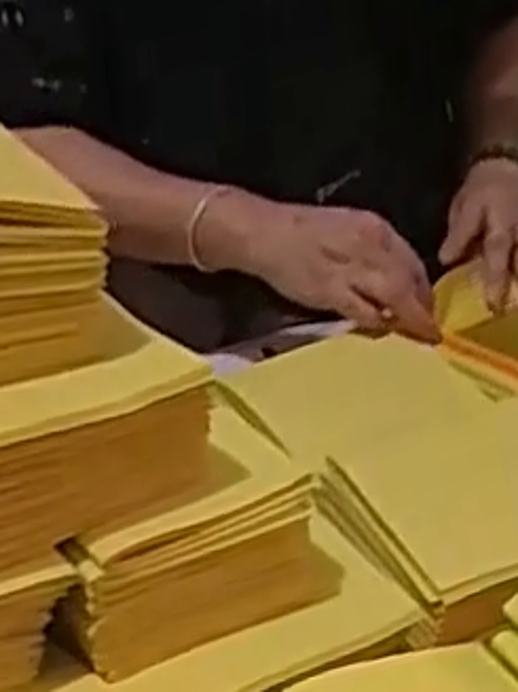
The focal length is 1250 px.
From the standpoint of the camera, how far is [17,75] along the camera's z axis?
41.81 inches

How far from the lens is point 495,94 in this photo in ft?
4.10

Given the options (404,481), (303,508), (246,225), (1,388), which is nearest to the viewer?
(1,388)

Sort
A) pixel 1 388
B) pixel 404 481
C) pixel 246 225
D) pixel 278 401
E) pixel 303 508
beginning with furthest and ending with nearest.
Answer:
pixel 246 225 → pixel 278 401 → pixel 404 481 → pixel 303 508 → pixel 1 388

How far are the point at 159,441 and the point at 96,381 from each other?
0.04 meters

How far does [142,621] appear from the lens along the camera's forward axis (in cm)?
57.6

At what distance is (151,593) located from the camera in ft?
1.87

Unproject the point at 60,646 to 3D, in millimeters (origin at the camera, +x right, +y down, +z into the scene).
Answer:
(-93, 140, 569)

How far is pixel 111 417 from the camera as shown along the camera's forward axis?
0.53 metres

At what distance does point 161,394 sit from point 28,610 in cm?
11.2

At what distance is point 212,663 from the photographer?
1.931ft

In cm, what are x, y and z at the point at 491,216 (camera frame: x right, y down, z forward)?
(19.1, -10.5, 104.5)

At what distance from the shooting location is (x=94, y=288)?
0.55m

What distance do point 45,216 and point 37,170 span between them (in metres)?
0.09

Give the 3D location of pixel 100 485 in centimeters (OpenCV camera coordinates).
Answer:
(-7.0, 6.2, 54.8)

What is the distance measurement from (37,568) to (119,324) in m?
0.12

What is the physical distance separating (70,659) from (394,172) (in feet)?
3.60

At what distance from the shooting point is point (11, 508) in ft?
1.71

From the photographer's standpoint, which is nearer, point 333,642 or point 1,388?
point 1,388

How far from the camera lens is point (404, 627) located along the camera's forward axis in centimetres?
62.6

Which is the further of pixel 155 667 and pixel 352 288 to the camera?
pixel 352 288

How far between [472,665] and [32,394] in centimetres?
22.7
